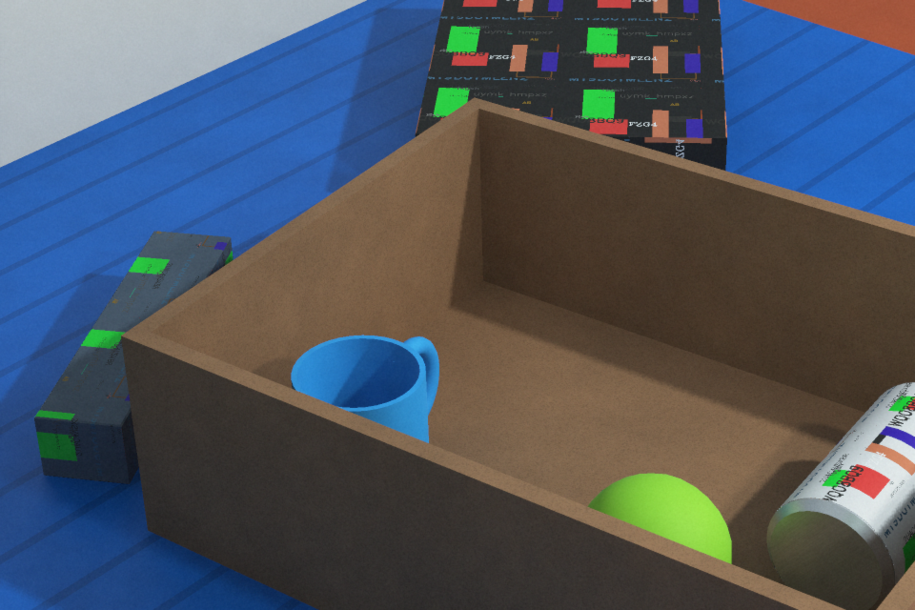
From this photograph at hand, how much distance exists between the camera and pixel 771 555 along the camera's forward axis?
0.99 m

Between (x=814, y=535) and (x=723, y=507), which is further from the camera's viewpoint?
(x=723, y=507)

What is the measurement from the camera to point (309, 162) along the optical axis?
1.39 m

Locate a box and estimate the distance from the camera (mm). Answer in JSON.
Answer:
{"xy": [95, 376], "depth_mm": 1113}

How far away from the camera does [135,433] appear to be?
40.45 inches

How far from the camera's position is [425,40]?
154.9 centimetres

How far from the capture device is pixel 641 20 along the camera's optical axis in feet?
4.71

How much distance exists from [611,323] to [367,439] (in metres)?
0.32

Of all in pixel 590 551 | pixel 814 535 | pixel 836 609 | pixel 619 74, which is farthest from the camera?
pixel 619 74

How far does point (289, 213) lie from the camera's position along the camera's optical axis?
1.33 m

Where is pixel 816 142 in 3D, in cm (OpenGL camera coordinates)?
(24.3, 11.0, -139.6)

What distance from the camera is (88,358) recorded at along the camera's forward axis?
1127 millimetres

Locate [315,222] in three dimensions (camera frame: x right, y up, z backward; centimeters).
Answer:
(-7.5, 4.3, -108.7)

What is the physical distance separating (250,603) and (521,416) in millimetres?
202

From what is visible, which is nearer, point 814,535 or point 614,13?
point 814,535

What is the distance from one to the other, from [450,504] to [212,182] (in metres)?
0.52

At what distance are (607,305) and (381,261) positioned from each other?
14.1cm

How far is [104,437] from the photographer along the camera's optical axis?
3.542 ft
